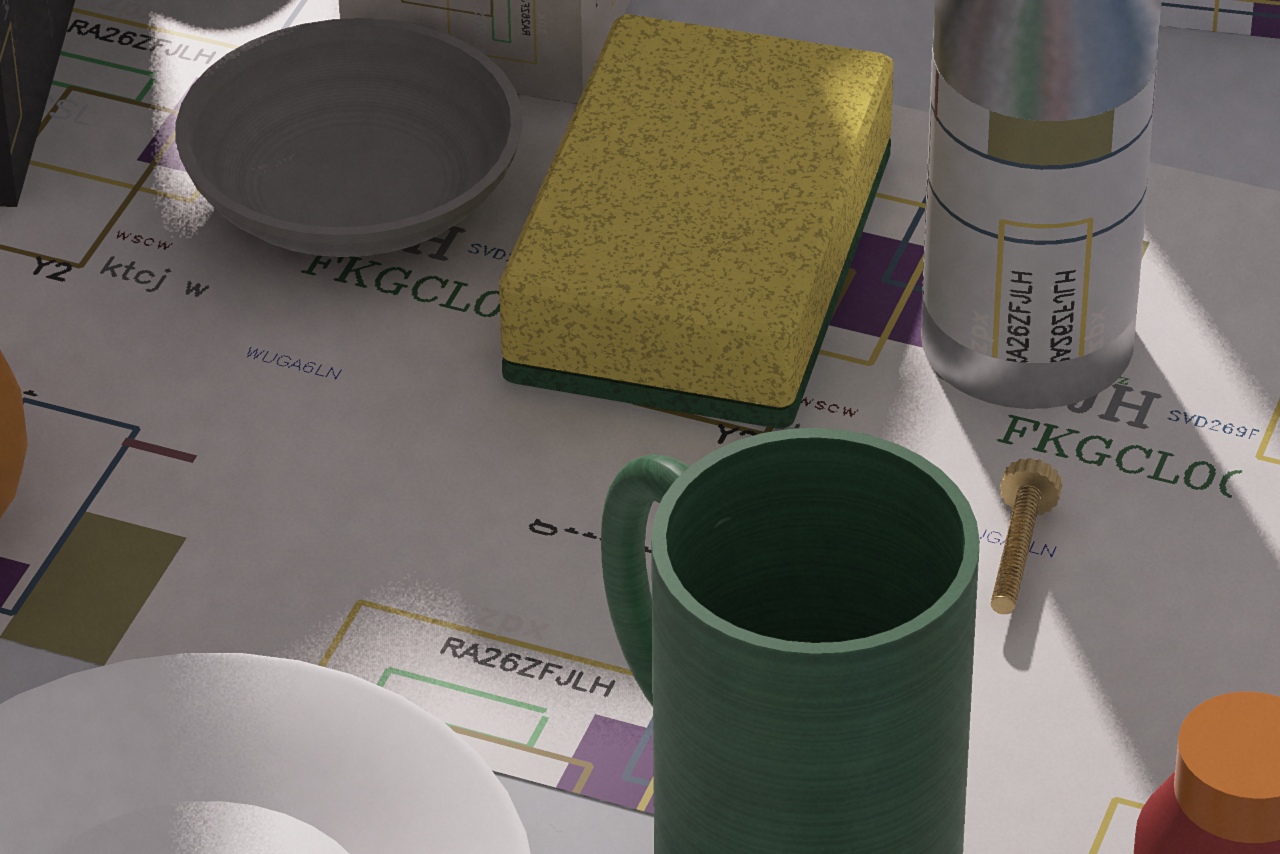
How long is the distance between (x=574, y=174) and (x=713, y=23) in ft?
0.378

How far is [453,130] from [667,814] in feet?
0.934

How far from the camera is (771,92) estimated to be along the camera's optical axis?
123.4cm

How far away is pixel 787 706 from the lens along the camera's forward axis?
98.4 cm

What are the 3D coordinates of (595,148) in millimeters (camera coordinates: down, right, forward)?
(-70, -11, 1218)

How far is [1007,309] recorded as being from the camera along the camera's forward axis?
3.846ft

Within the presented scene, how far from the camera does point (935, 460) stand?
117.9 centimetres

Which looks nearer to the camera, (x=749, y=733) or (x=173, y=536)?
(x=749, y=733)

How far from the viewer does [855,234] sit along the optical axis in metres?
1.234

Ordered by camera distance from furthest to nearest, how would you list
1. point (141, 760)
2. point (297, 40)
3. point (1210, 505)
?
1. point (297, 40)
2. point (1210, 505)
3. point (141, 760)

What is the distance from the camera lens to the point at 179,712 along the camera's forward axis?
1.099 m

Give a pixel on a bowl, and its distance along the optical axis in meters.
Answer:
[349,135], 1.268 meters

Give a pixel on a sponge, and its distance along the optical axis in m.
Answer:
[698,221], 1.196 m

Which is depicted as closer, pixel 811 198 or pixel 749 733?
pixel 749 733

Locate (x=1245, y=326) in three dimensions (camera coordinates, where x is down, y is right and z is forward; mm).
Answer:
(-25, 151, 1215)

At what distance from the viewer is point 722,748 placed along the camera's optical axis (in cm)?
100.0

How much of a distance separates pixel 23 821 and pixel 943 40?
28.0 centimetres

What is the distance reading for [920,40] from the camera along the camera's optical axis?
130.3 centimetres

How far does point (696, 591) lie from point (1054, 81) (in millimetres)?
168
